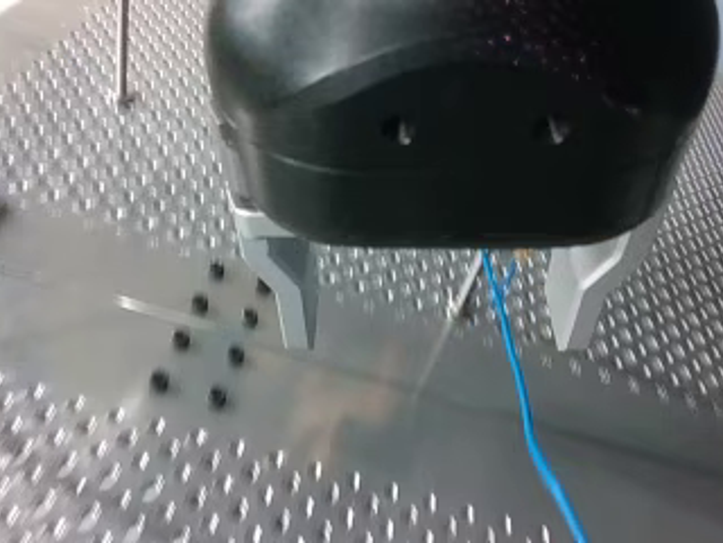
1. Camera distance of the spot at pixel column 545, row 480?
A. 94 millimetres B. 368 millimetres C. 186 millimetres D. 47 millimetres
B
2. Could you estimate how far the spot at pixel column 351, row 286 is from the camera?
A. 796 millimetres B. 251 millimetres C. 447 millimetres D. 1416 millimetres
C
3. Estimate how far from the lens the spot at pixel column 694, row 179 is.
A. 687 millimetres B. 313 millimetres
A
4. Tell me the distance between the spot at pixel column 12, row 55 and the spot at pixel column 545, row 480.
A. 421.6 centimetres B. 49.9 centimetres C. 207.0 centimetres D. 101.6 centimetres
B
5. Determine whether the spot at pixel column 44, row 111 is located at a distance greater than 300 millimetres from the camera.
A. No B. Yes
B
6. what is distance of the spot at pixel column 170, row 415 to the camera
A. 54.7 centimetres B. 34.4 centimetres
B
